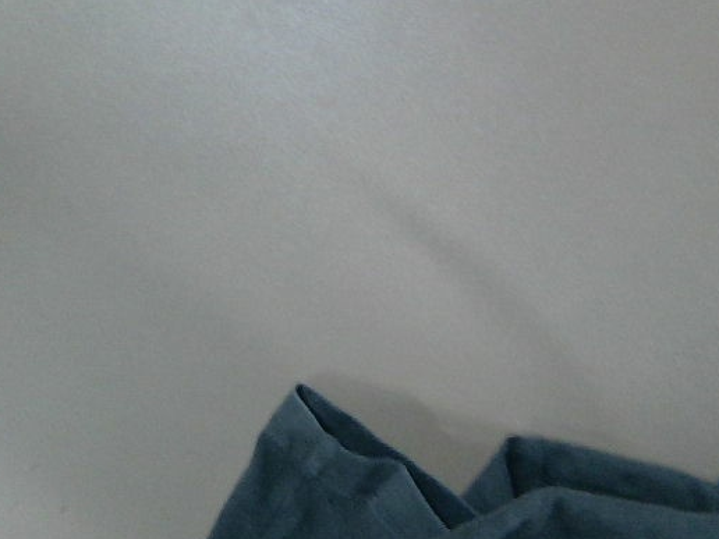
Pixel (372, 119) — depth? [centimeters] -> 25.2 centimeters
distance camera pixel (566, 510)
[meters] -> 0.217 meters
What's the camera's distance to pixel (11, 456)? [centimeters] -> 26.9 centimeters
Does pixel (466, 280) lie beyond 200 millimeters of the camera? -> Yes
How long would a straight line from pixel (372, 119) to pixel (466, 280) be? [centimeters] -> 7.3 centimeters
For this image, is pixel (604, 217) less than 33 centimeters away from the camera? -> Yes
